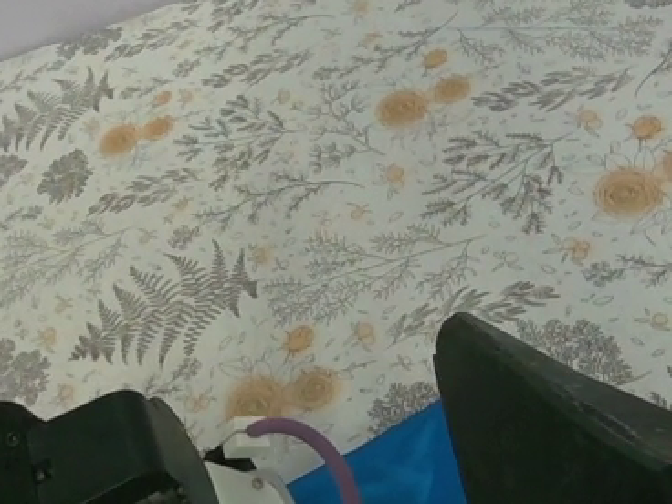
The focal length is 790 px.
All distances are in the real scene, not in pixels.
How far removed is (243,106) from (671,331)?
380mm

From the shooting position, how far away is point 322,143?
0.639 m

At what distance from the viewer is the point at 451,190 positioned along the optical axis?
580mm

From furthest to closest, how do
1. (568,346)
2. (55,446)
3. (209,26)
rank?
(209,26) → (568,346) → (55,446)

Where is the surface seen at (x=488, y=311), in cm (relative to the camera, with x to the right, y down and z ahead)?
(9.4, 3.7, 52.2)

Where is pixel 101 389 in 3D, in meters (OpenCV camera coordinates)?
(-0.173, 0.102, 0.565)

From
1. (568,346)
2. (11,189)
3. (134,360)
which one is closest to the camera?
(568,346)

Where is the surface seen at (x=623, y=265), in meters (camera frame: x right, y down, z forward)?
(0.173, 0.008, 0.515)

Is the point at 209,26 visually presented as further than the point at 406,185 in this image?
Yes

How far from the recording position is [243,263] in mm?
595

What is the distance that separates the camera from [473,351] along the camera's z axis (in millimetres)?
135

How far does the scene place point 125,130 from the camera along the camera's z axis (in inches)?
28.23

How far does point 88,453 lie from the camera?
0.265 meters

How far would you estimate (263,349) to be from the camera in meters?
0.549

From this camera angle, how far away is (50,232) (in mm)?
670

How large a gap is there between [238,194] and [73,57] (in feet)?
1.010

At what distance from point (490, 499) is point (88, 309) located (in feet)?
1.740

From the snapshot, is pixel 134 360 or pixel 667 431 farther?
pixel 134 360

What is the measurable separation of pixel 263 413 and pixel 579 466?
1.435 feet

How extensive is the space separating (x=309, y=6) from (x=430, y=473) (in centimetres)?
46.1

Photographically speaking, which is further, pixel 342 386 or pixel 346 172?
pixel 346 172

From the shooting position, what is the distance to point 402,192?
59.1 cm

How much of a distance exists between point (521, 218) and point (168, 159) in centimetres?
30.1
